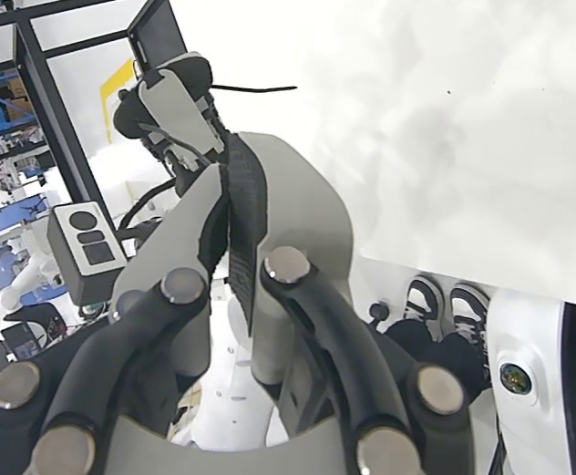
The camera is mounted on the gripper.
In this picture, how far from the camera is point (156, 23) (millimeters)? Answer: 1124 mm or so.
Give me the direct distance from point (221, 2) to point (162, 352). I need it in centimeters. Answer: Roughly 49.4 cm.
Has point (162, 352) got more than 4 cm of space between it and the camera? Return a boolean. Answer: true
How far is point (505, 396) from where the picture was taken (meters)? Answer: Estimated at 0.809 m.
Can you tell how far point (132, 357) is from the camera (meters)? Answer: I'd say 0.077 m.
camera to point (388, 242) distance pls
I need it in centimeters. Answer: About 45.8 cm from the camera.
